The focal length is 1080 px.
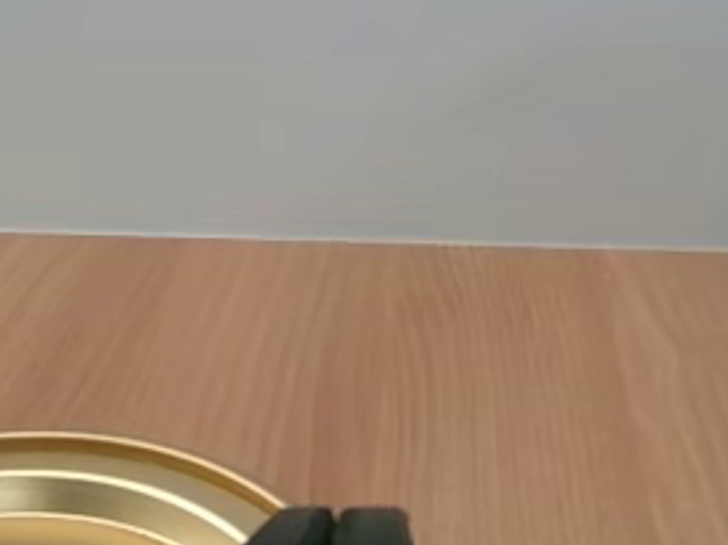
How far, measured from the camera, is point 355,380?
409 millimetres

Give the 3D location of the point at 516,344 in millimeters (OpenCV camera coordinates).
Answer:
(61, 29, 428)

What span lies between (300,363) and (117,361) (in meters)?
0.071

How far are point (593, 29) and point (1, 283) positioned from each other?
0.906ft

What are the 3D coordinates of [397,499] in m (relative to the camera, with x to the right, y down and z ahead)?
(0.011, 0.073, 0.348)

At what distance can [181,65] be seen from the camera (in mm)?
471

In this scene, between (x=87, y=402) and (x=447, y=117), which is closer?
(x=87, y=402)

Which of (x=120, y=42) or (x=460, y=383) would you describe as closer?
(x=460, y=383)

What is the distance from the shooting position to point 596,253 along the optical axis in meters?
0.494

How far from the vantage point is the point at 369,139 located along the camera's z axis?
1.582ft

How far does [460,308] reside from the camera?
45.3cm

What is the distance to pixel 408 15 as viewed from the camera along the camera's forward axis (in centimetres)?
45.1

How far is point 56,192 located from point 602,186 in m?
0.250

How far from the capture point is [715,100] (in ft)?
1.502

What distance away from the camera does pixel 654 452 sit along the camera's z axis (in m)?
0.365

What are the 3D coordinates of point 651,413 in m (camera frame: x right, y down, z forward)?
(0.105, 0.052, 0.385)

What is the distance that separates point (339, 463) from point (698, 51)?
0.765 feet

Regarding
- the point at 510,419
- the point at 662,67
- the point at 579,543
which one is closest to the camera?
the point at 579,543

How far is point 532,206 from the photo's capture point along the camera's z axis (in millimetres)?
491

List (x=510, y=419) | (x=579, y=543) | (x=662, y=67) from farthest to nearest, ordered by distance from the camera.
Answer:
(x=662, y=67) → (x=510, y=419) → (x=579, y=543)

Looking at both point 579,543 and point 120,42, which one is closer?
point 579,543

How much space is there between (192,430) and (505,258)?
0.576ft

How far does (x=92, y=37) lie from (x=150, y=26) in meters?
0.026
